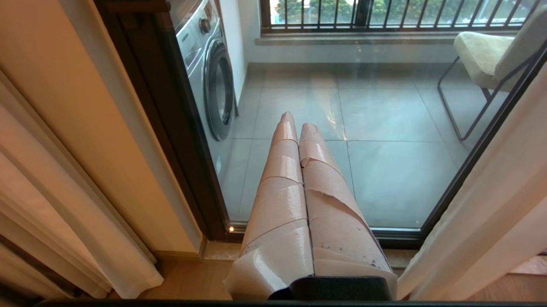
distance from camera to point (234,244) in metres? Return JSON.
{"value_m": 1.21}
